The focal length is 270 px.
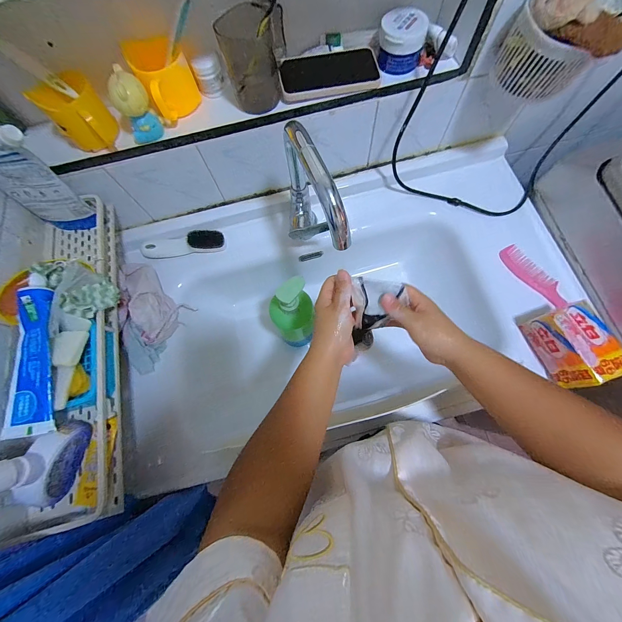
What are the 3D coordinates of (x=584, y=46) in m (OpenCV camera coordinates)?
(0.324, -0.313, 0.323)

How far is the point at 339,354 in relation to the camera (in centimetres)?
32.9

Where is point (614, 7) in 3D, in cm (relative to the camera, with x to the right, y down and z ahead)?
(37.8, -37.9, 34.1)

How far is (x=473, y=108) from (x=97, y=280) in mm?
692

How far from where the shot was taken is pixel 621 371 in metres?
0.385

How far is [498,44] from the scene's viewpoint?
39.6 centimetres

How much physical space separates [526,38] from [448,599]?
0.585m

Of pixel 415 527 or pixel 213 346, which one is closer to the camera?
pixel 415 527

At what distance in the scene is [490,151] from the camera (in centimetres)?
57.8

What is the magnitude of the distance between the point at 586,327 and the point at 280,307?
0.471 m

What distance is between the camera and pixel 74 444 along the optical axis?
0.349m

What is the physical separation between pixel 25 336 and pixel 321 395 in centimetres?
39.9

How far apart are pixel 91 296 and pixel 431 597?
0.484 meters

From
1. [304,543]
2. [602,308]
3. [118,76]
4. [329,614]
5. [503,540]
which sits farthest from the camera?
[602,308]

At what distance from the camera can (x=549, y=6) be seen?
324 mm

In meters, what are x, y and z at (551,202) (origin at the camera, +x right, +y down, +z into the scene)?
(0.452, -0.205, 0.514)

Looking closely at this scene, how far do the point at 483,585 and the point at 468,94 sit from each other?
0.627 m

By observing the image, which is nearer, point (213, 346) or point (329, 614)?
point (329, 614)

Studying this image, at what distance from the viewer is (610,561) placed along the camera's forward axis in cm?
15.5

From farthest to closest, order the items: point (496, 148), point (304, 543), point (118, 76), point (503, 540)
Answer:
1. point (496, 148)
2. point (118, 76)
3. point (304, 543)
4. point (503, 540)

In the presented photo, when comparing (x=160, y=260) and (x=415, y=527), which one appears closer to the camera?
(x=415, y=527)

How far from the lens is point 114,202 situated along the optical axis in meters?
0.493

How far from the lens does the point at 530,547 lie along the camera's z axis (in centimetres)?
17.1
